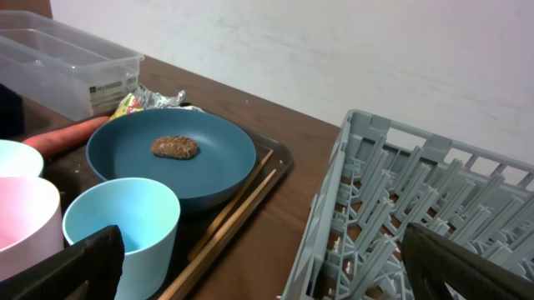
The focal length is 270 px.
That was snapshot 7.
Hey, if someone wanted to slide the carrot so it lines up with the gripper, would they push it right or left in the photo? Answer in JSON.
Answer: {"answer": "right"}
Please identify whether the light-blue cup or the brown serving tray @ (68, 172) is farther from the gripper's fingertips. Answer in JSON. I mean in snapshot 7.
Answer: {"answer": "brown serving tray"}
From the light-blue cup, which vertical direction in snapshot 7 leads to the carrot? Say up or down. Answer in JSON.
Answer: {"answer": "up"}
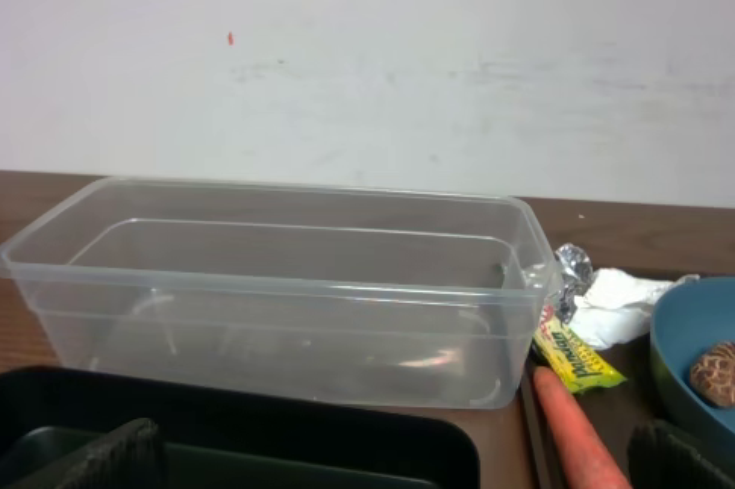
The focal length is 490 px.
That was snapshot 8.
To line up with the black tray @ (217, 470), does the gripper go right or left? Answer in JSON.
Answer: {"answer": "left"}
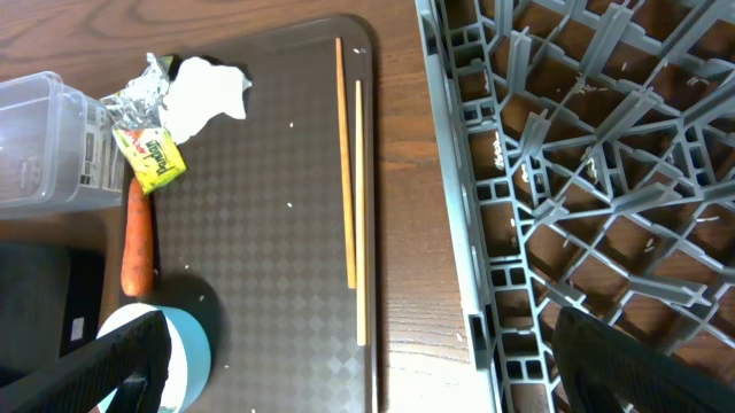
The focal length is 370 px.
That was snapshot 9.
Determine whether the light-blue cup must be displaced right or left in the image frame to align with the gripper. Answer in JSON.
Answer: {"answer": "right"}
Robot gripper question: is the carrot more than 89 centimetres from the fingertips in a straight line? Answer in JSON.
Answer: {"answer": false}
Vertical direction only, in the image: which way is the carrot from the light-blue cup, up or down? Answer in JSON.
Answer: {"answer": "up"}
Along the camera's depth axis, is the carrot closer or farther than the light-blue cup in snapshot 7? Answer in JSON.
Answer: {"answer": "farther"}
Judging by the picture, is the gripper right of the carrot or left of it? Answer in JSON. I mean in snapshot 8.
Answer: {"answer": "left"}
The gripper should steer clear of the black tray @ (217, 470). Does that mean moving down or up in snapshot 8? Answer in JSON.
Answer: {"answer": "up"}
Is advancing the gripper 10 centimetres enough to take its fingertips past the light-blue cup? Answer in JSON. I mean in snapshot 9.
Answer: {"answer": false}
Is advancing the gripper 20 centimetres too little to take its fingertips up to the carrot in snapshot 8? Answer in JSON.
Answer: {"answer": false}
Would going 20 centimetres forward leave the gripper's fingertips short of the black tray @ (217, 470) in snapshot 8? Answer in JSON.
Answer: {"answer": false}
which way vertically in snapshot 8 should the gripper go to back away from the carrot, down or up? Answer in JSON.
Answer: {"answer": "up"}
